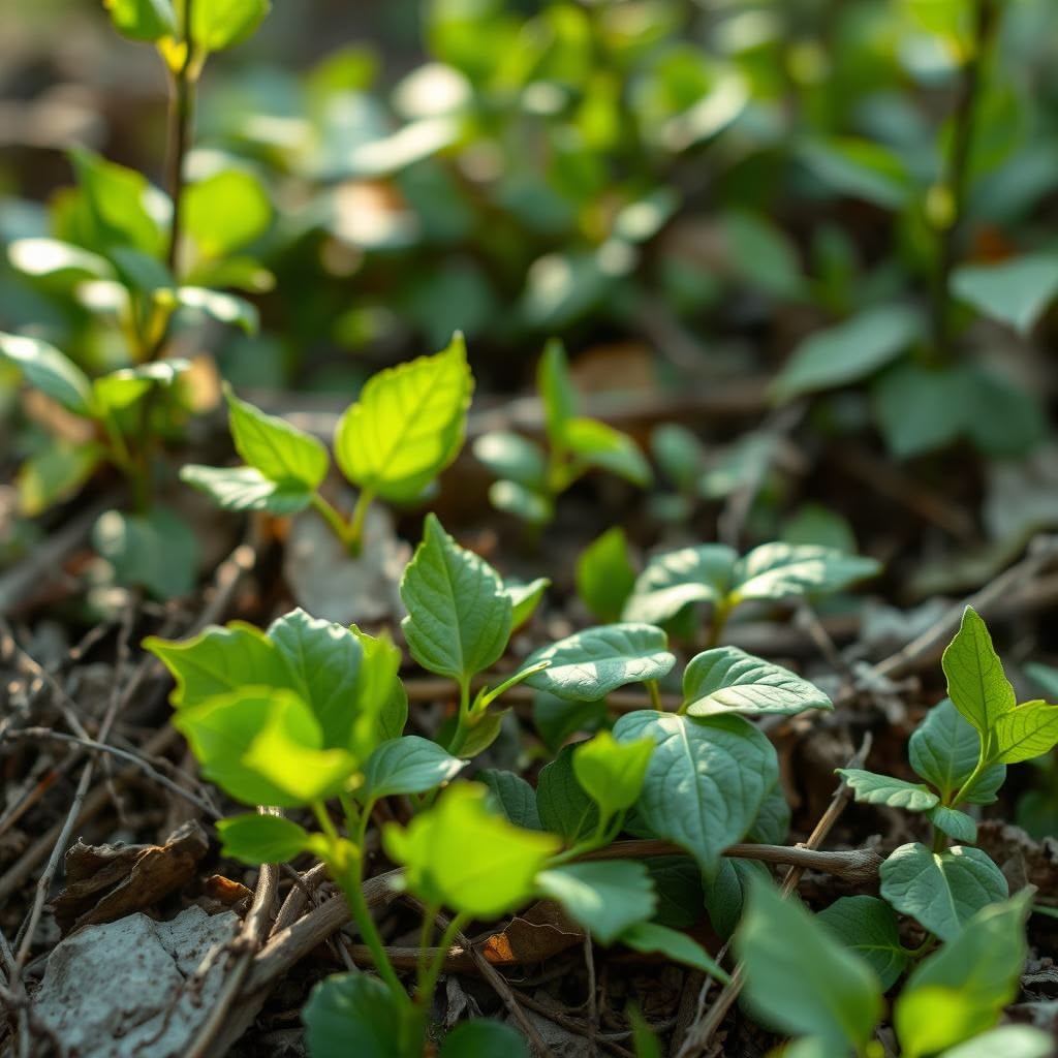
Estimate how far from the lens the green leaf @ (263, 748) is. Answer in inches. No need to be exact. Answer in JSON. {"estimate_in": 14}
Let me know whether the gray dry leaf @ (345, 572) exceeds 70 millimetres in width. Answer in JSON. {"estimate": false}
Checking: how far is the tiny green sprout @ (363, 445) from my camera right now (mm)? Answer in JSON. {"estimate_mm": 481}
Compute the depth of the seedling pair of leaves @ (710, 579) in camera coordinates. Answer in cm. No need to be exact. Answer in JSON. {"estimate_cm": 48}
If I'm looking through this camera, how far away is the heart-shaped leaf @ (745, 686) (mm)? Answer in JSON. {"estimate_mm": 421}
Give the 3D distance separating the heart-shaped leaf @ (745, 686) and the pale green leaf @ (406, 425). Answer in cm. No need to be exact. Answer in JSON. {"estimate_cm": 13}
